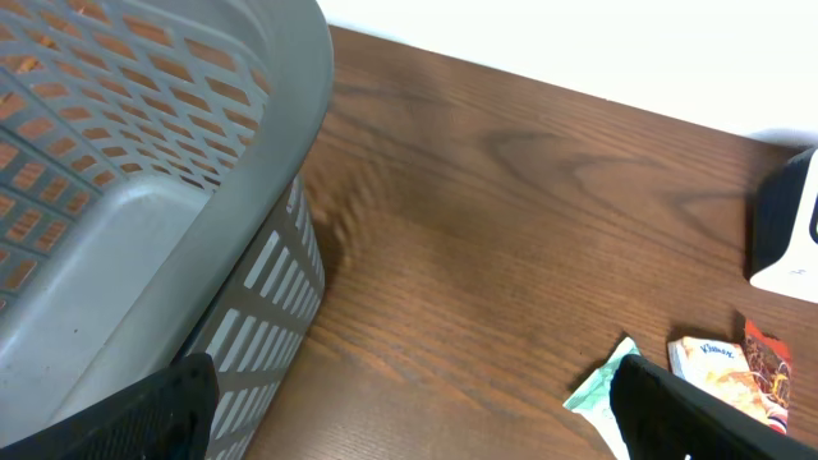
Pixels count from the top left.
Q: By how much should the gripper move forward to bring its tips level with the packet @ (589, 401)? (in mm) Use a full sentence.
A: Along the gripper's pointing direction, the packet @ (589, 401) lies ahead of the fingertips by 173 mm.
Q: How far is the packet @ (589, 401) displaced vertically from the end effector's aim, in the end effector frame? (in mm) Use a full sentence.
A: The up/down offset of the packet @ (589, 401) from the tool axis, in the gripper frame, is 204 mm down.
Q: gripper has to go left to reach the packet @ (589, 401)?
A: No.
